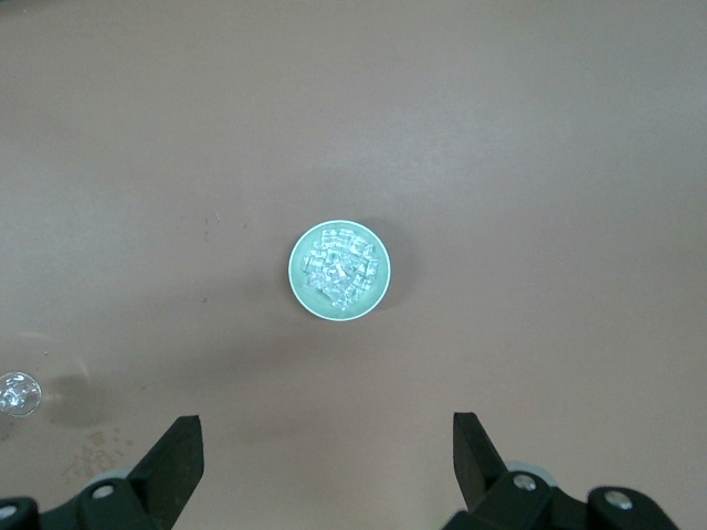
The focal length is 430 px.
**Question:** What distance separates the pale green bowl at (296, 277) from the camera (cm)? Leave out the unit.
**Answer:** 58.1

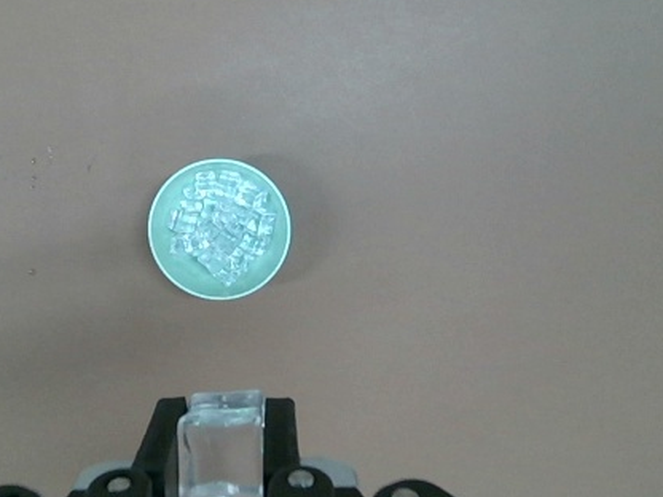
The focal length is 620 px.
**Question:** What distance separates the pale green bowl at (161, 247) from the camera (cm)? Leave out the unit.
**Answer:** 59.8

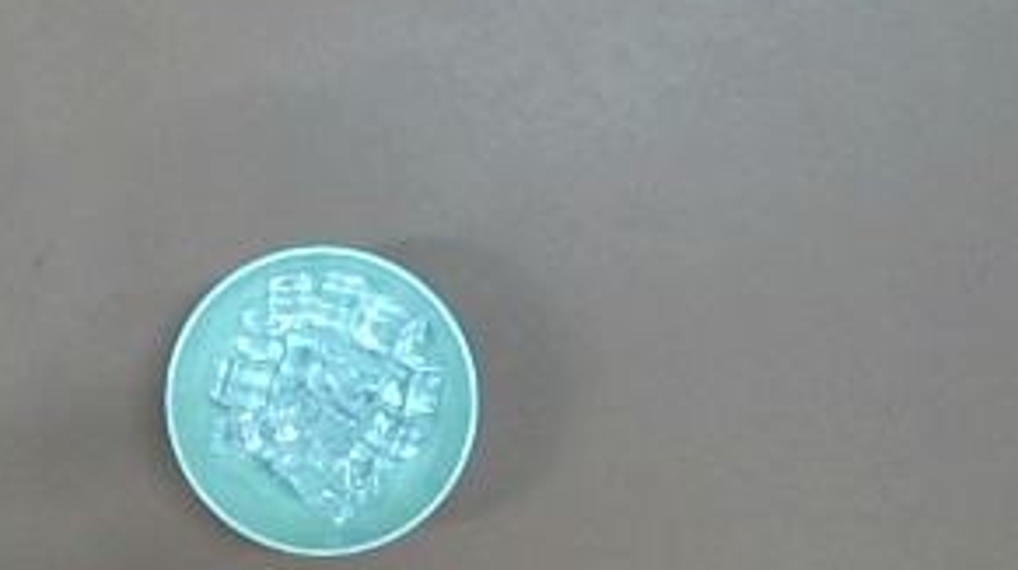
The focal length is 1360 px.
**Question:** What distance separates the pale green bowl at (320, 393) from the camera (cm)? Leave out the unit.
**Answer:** 60.6

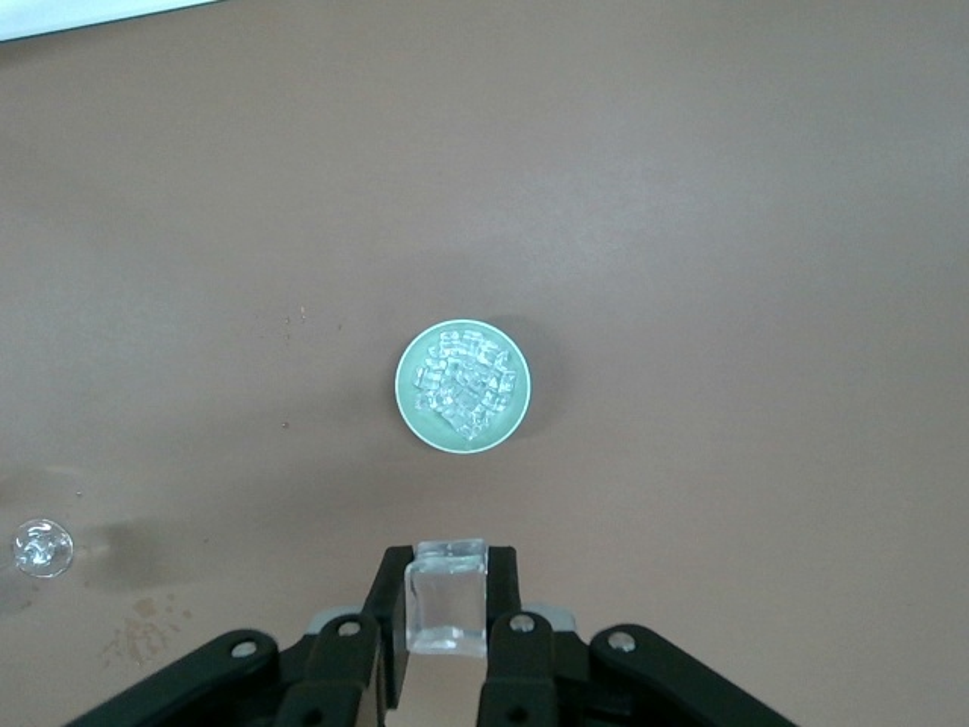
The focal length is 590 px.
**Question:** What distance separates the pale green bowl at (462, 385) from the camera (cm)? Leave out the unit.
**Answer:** 60.7

